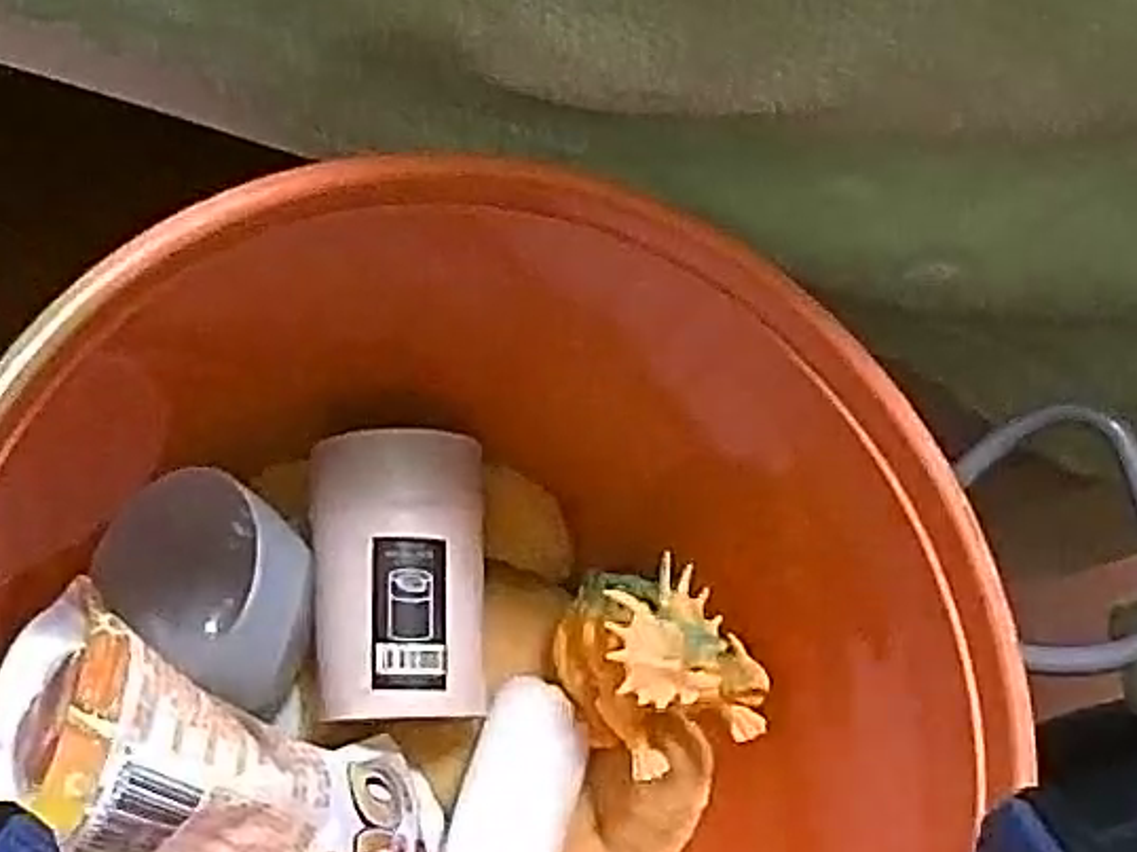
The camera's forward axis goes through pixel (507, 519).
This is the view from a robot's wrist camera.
Question: What are the camera-frame x, y, z coordinates of the grey loop handle, in inches? The axes are x right, y down, z forward.
Answer: (4.4, -0.3, 11.4)

Question: pos of the white cylinder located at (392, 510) relative to cam, x right, y down, z forward, in inches
Answer: (-1.4, 0.3, 13.4)

